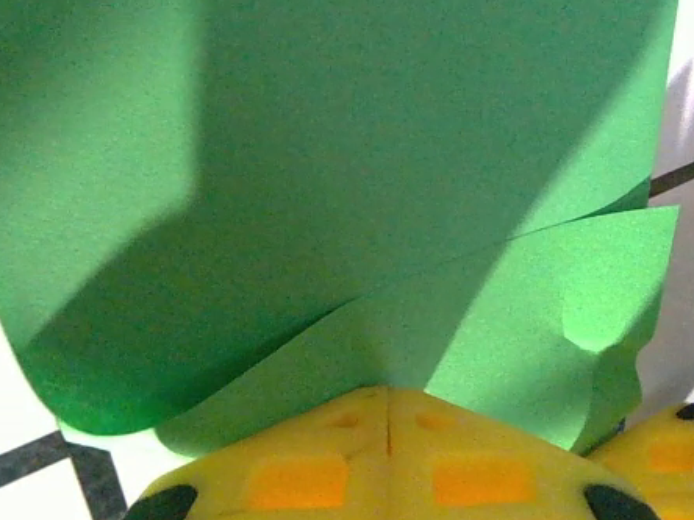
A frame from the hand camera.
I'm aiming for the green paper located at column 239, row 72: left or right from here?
Left, I think.
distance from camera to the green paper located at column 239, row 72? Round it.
0.07 meters from the camera.
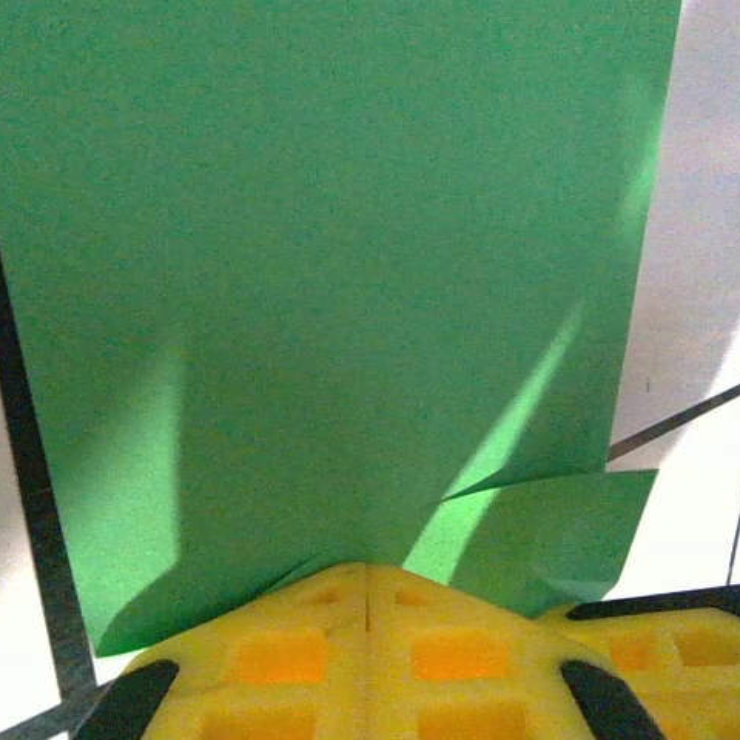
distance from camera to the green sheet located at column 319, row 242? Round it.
0.08 meters from the camera.
